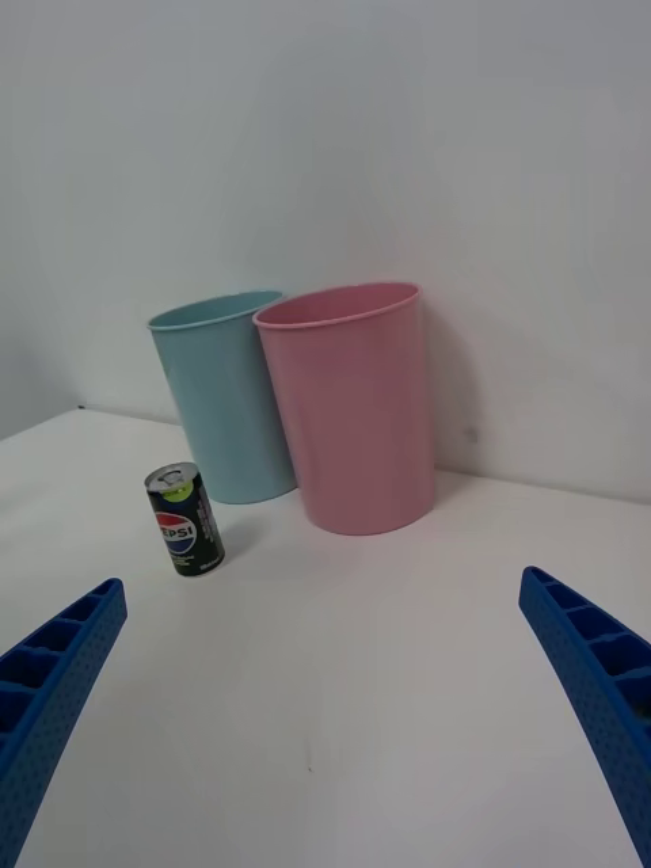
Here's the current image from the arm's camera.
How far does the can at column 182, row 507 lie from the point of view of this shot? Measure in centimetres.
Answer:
49.3 cm
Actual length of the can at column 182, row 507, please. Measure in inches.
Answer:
4.4 in
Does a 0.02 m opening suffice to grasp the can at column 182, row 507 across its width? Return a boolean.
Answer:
false
